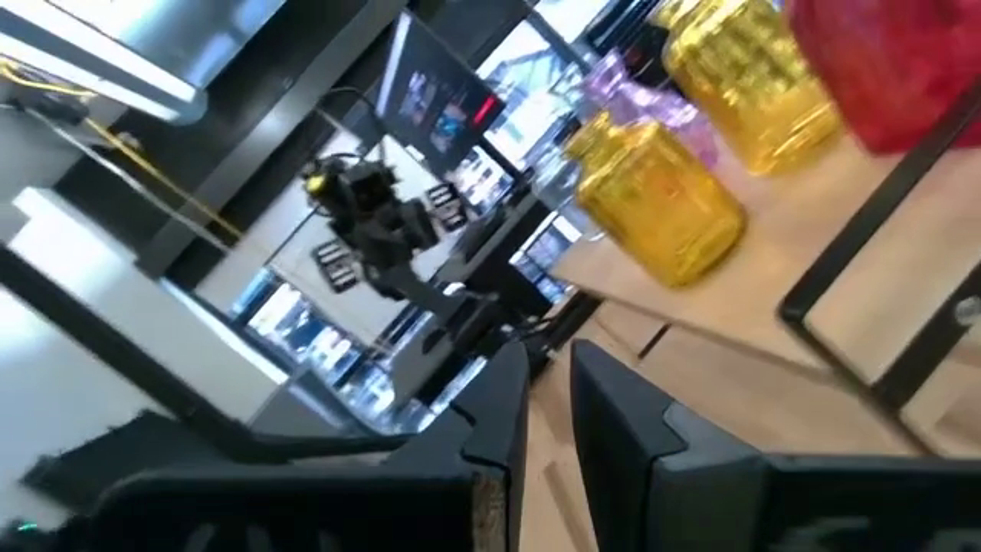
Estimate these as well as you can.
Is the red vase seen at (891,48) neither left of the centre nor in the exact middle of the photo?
yes

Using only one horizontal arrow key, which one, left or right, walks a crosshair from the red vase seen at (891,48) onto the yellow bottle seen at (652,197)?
left

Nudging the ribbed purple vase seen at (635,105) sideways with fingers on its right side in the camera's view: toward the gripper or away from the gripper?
toward the gripper

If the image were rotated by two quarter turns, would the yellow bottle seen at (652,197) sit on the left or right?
left

